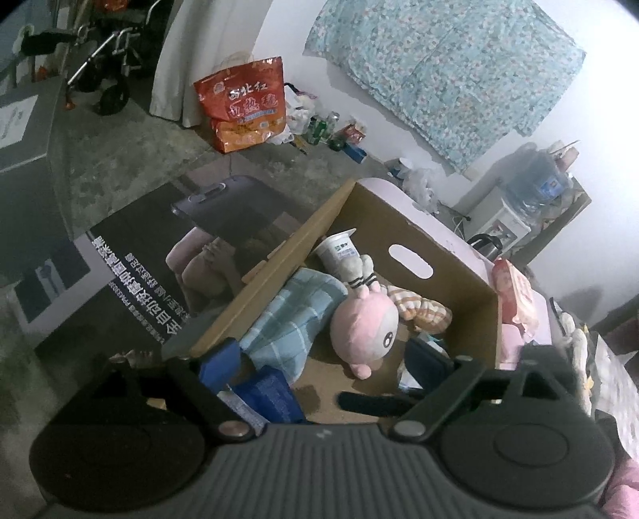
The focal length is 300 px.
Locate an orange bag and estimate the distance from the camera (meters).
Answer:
(244, 104), 1.150 meters

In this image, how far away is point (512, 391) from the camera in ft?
0.231

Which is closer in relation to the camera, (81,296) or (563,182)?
(81,296)

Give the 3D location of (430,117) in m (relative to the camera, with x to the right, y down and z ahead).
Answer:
(0.611, -0.883, 1.450)

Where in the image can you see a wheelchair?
(108, 52)

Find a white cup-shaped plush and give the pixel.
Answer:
(340, 252)

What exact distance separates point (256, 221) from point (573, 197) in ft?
5.946

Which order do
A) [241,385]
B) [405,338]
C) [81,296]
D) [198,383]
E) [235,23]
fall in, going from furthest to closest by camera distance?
[235,23] → [405,338] → [81,296] → [241,385] → [198,383]

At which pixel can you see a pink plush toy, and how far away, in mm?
[366, 325], 307 mm

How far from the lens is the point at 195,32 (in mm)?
857

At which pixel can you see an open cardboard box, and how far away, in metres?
[447, 256], 0.405 metres

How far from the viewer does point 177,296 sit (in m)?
0.375

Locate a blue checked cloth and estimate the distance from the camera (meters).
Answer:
(292, 323), 0.312 meters

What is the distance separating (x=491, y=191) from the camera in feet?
5.318

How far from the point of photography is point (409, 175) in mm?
1659

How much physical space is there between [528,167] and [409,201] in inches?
48.77

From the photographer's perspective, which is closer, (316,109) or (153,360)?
(153,360)

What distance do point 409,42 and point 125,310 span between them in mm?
1688

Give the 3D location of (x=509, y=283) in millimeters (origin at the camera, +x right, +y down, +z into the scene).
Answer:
(432, 24, 597)

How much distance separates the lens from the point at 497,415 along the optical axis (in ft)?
0.199

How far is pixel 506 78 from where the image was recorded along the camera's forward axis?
1130 millimetres

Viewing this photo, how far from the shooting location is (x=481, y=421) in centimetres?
6.0

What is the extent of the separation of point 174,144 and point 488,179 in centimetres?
174.5
